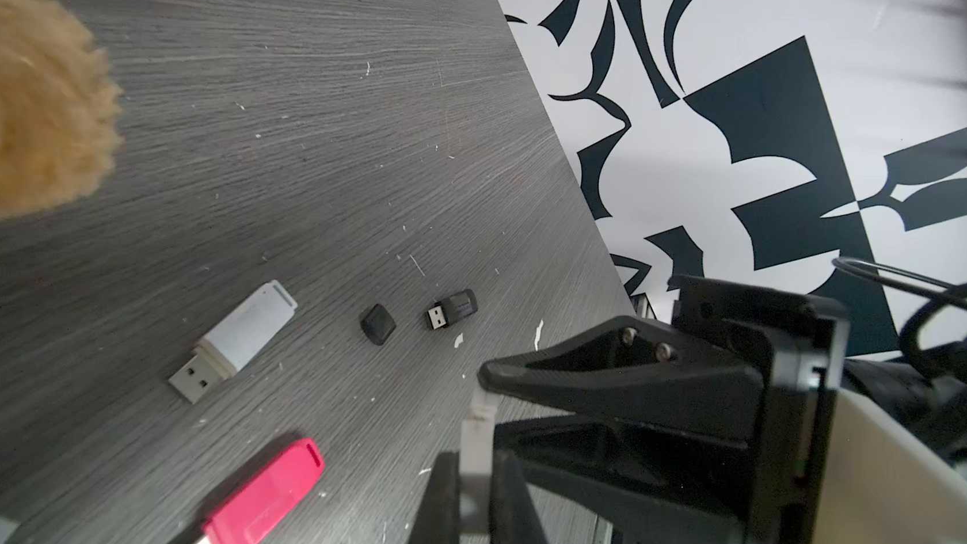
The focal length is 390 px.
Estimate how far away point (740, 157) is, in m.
0.534
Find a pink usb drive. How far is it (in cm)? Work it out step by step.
Location: (237, 527)
Endpoints: (229, 498), (265, 534)
Span in pixels = sqrt((265 - 229)^2 + (534 - 498)^2) = 51 px
Physical span: about 1.9 cm
Depth = focal length * physical span / span in pixels = 390 * 1.9 / 51 = 14.5 cm
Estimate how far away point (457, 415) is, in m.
0.250
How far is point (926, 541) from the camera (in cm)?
8.0
